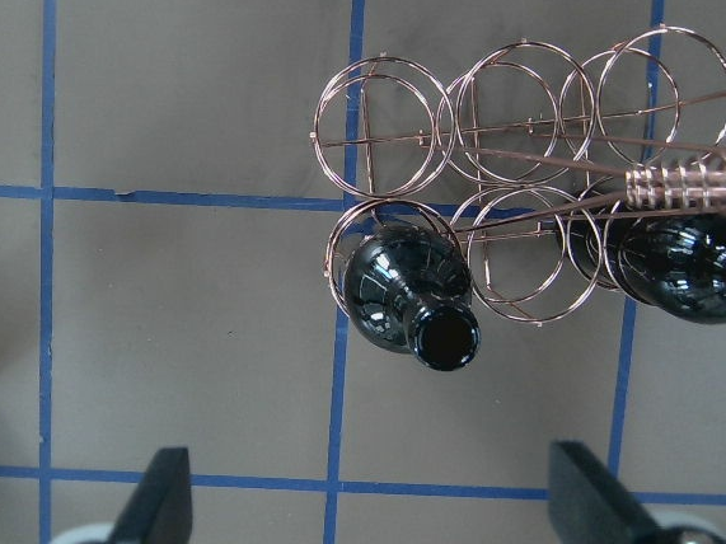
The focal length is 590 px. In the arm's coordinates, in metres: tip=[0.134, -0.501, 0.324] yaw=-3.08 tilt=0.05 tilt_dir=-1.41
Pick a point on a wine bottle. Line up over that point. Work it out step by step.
Wine bottle: pixel (408, 280)
Spot straight below the gripper: (340, 291)
Gap right in the picture ≈ 0.031 m
Gap up in the picture ≈ 0.031 m
Picture right, in the arm's axes = (cos(yaw), sin(yaw)) = (cos(-3.08), sin(-3.08)) = (-0.998, -0.062)
Picture up, in the arm's axes = (-sin(yaw), cos(yaw)) = (0.062, -0.998)
Move = gap right * picture right + gap up * picture up = 0.031 * (-0.998, -0.062) + 0.031 * (0.062, -0.998) = (-0.029, -0.033) m
New position = tip + move = (0.134, -0.501) + (-0.029, -0.033) = (0.105, -0.534) m
Distance to move = sqrt((-0.029)^2 + (-0.033)^2) = 0.044 m
Lined up before the move (within 0.02 m)? 0.044 >= 0.02, so no
